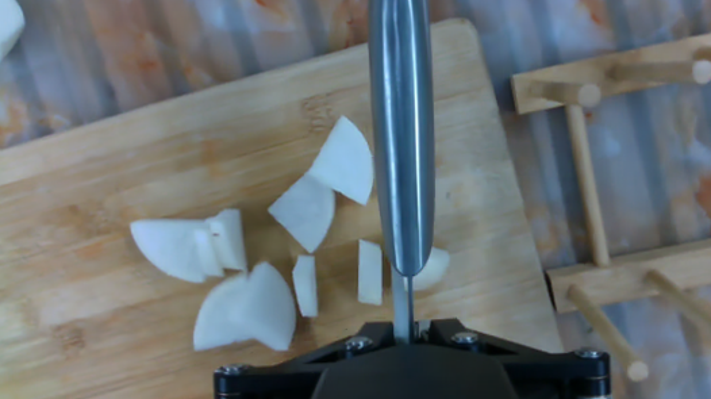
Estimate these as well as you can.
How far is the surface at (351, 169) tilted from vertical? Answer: approx. 85°
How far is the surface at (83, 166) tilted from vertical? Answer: approx. 89°
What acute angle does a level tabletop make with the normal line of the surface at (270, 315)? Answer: approx. 76°
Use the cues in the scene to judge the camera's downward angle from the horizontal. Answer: approx. 79°
